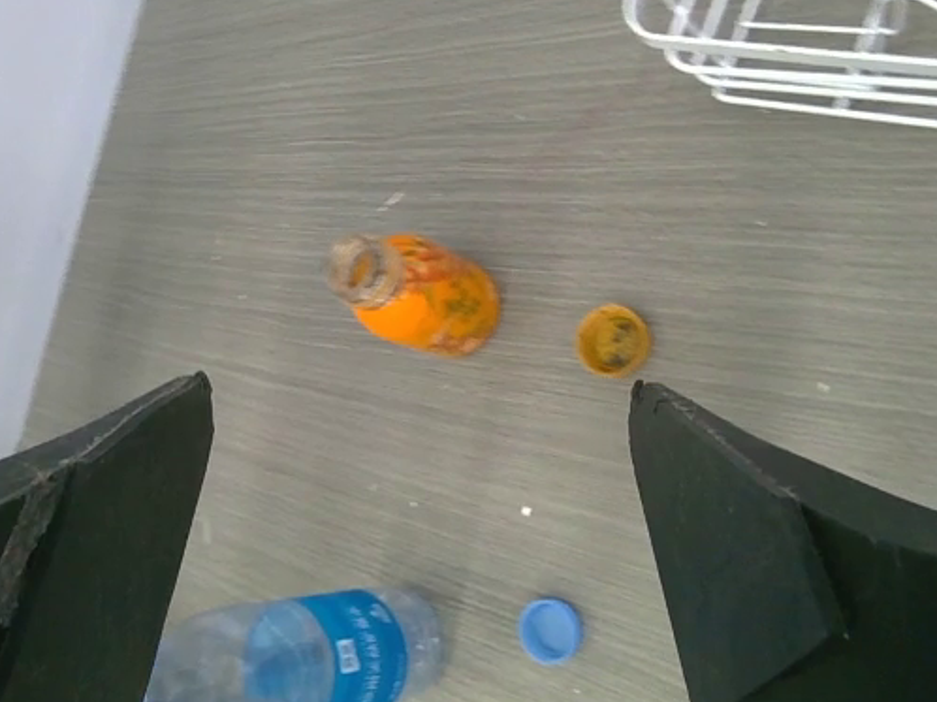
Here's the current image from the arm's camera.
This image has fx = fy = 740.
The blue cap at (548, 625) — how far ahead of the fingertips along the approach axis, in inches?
1.7
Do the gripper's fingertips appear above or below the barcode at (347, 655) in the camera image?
above
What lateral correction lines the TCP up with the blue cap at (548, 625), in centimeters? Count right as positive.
6.9
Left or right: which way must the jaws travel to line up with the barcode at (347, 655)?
left
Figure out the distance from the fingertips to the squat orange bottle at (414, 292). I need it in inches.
10.1
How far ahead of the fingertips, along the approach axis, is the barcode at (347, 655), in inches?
0.7
